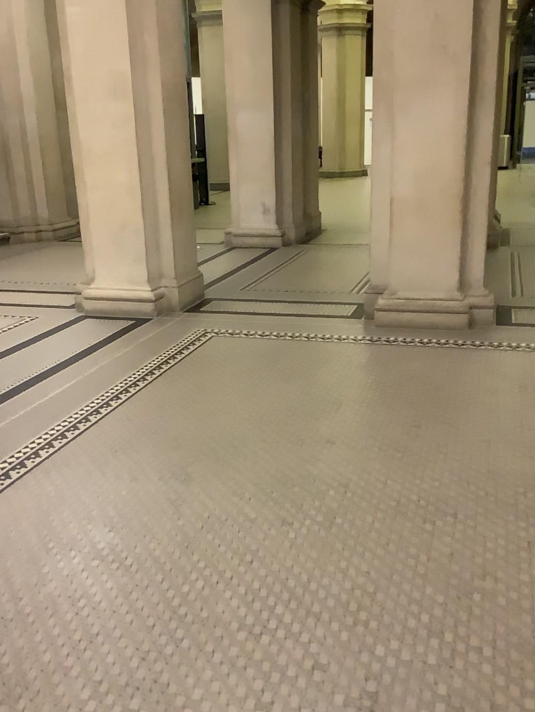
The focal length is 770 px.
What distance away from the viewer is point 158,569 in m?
2.79

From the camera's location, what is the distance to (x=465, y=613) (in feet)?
8.16

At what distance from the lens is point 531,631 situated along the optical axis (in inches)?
94.0

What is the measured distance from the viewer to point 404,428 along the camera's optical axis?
4007 mm

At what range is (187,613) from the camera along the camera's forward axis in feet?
8.31

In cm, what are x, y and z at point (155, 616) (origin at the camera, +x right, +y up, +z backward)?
(-37, -86, -252)

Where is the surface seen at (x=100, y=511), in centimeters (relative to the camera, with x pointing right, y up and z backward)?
(-71, -66, -323)

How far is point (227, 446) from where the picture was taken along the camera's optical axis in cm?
385

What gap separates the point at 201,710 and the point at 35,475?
1796 mm

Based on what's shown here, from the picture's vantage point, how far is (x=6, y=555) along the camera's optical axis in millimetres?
2916

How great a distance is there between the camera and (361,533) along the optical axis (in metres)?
2.99

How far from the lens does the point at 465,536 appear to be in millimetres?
2945

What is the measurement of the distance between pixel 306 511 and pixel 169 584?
2.36 ft

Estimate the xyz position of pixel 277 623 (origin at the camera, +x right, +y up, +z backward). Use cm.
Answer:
(3, -87, -247)
